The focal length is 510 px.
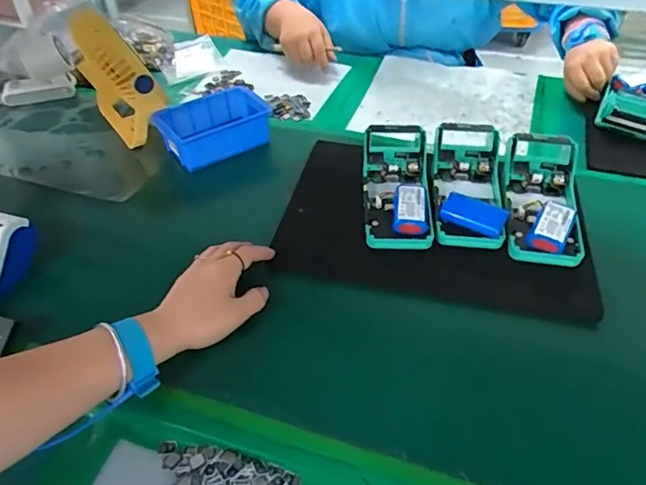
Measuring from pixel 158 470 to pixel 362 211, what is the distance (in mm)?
333

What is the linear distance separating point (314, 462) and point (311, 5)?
0.85 meters

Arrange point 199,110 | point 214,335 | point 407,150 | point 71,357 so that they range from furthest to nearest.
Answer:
1. point 199,110
2. point 407,150
3. point 214,335
4. point 71,357

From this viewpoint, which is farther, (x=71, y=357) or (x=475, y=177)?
(x=475, y=177)

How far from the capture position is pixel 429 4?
90.4cm

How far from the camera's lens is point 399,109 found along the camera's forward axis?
828 mm

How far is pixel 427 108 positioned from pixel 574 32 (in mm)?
276

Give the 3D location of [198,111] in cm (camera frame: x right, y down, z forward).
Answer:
(-17.8, -18.8, 72.8)

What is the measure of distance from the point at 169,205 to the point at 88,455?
1.298 ft

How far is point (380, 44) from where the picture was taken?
0.97m

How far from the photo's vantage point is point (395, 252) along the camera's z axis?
564 millimetres

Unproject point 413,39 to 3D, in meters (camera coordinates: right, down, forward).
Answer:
(0.171, -0.384, 0.962)

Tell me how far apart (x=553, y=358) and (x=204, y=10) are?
6.604 feet

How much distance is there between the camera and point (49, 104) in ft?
2.63

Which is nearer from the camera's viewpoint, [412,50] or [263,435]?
[263,435]

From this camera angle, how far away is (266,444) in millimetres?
419

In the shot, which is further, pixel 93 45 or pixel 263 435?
pixel 93 45

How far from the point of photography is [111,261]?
0.70 meters

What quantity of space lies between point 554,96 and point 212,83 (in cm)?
58.6

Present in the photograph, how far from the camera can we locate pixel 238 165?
73.1 centimetres

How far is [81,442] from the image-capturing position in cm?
42.1

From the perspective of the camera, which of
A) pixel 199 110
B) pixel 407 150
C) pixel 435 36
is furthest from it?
pixel 435 36

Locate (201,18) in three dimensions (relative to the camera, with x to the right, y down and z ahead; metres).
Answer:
(-0.549, -1.006, 2.284)
